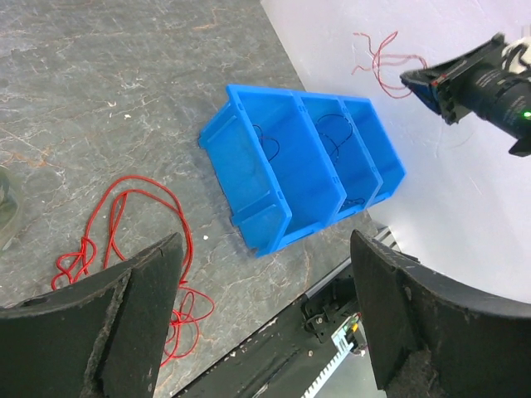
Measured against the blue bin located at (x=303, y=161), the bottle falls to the left in the image.
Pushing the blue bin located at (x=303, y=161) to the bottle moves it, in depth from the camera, closer
